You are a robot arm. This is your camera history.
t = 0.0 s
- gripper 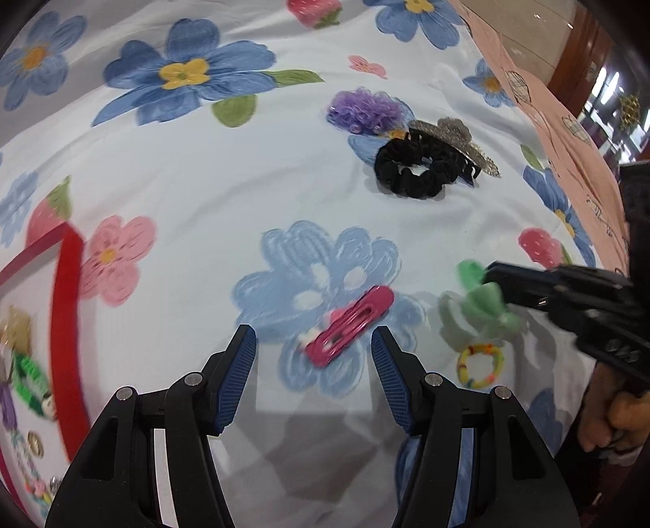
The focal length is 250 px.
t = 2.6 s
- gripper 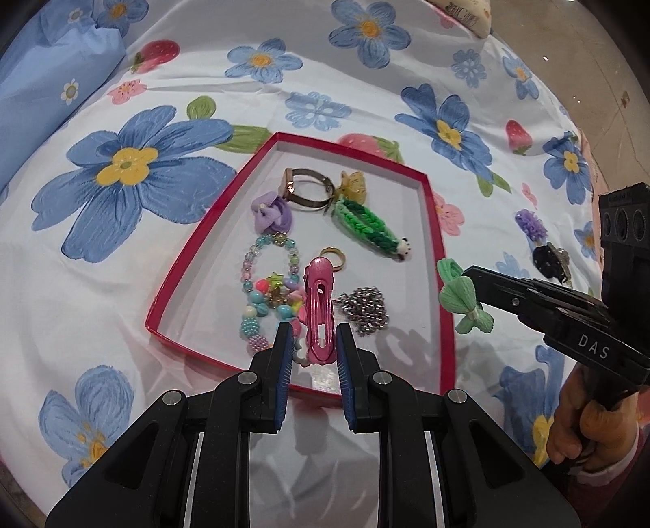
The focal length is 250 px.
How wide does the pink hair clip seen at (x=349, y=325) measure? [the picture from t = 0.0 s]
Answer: 0.7 inches
